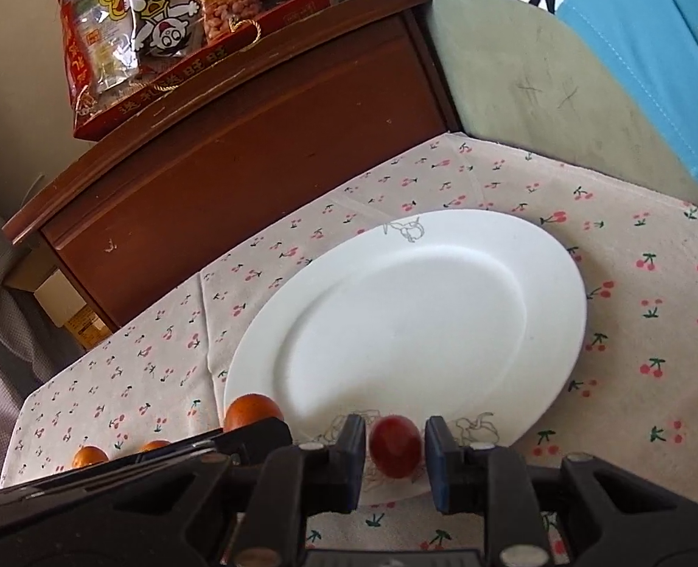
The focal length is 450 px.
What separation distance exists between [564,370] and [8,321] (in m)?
0.690

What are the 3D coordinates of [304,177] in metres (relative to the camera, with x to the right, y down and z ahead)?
(-0.046, -0.107, 0.448)

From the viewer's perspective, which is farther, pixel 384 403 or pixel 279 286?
pixel 279 286

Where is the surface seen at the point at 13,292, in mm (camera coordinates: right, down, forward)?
(-516, 2, 555)

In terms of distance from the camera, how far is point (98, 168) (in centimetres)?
37.8

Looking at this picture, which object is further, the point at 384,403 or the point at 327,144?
the point at 327,144

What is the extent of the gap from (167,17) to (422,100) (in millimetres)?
359

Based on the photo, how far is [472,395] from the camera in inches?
7.42

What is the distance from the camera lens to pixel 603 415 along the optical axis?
15.4cm

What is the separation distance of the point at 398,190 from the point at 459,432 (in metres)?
0.258

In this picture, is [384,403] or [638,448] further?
[384,403]

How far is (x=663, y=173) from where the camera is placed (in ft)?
0.673

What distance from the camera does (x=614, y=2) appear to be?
167 millimetres

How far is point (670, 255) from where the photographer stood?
0.192 m

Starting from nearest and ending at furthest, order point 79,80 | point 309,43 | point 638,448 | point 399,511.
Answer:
point 638,448, point 399,511, point 309,43, point 79,80

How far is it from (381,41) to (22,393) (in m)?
0.635

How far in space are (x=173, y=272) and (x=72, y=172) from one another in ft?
0.507

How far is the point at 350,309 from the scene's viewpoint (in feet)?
0.910

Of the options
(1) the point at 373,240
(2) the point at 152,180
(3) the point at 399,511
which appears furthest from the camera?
(2) the point at 152,180

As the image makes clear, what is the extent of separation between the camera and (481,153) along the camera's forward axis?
1.240 feet

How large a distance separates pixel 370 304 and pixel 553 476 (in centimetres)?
19.8

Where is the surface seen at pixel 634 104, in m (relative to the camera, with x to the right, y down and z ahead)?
(0.152, -0.102, 0.199)

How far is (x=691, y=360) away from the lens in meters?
0.149
